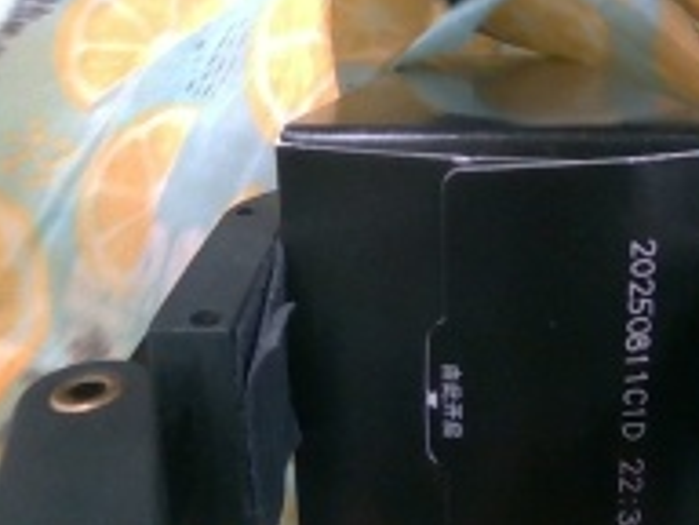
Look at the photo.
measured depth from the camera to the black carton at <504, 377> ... 8.5 centimetres
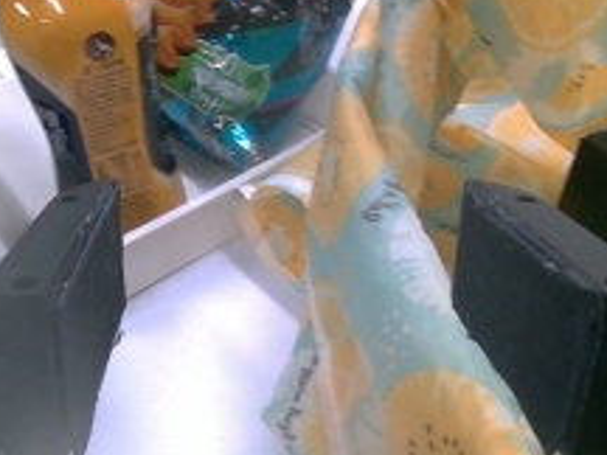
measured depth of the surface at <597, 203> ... 26.3 centimetres
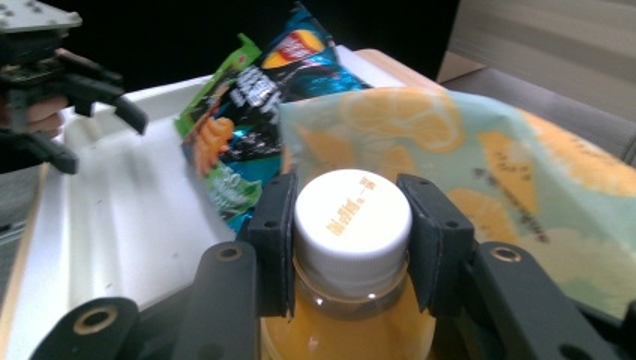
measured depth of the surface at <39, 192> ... 37.0 centimetres
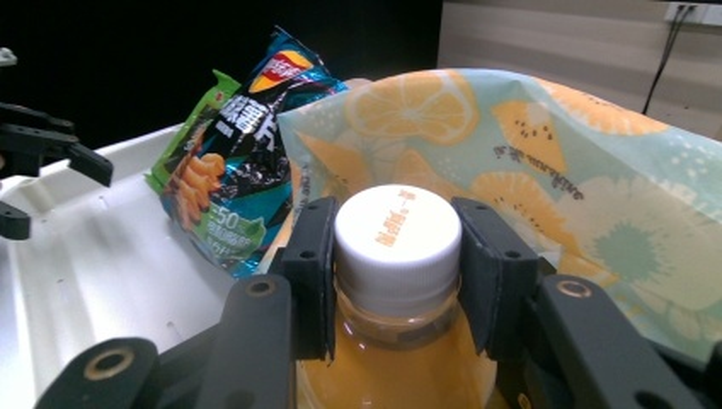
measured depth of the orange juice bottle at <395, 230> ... 8.8 centimetres
